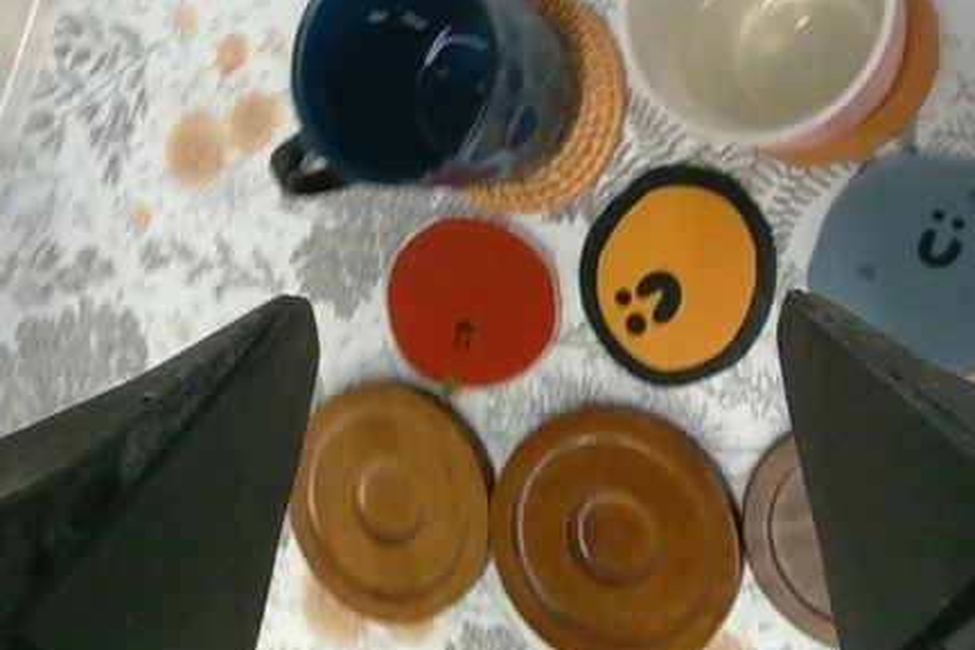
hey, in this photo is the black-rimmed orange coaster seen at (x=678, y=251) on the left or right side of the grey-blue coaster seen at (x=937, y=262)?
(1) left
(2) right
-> (1) left
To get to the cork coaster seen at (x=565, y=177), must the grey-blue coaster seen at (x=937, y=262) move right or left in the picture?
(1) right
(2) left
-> (2) left
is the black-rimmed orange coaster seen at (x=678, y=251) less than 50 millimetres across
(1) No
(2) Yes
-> (1) No
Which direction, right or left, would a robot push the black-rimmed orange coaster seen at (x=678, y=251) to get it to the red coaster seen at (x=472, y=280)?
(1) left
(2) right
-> (1) left
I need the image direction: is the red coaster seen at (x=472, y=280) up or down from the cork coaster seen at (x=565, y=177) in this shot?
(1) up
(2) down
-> (2) down
